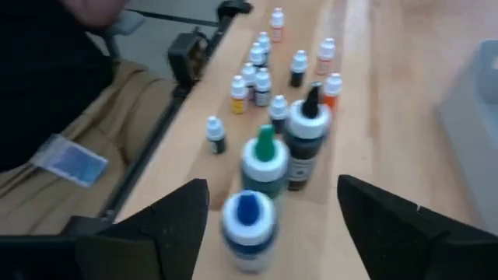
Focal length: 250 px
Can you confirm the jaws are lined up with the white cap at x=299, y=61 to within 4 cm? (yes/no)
no
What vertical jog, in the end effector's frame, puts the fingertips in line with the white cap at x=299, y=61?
Move the gripper 3.9 cm up.
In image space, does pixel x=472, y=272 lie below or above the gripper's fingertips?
Pixel x=472, y=272 appears below the gripper's fingertips in the 2D image.
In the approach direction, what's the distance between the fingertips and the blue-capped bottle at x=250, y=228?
About 1.5 cm.
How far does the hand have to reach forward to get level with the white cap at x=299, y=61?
That'd be 22.1 cm.
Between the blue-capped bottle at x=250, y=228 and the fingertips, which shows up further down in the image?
In the image, the blue-capped bottle at x=250, y=228 appears further down.
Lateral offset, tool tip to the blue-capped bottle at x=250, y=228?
Approximately 1.1 cm to the left.
